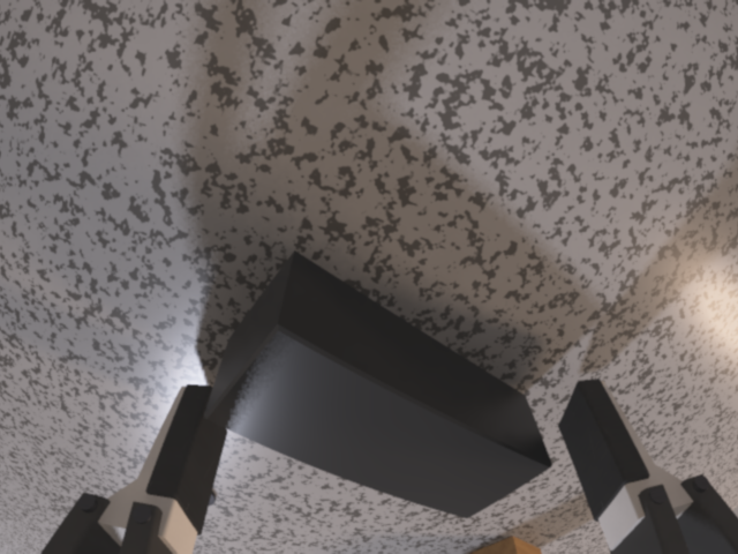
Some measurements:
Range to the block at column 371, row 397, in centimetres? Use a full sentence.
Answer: The z-distance from the camera to the block at column 371, row 397 is 8.5 cm.
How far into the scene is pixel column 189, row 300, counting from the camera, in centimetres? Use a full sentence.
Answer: Looking through the camera, pixel column 189, row 300 is about 10.6 cm away.
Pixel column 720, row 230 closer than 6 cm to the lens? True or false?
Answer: False.
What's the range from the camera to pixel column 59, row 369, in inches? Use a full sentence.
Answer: From where the picture was taken, pixel column 59, row 369 is about 4.7 in away.
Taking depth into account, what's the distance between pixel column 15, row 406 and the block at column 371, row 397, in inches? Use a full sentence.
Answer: The vector from pixel column 15, row 406 to the block at column 371, row 397 has a length of 6.2 in.
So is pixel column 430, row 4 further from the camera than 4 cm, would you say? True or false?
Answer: True.
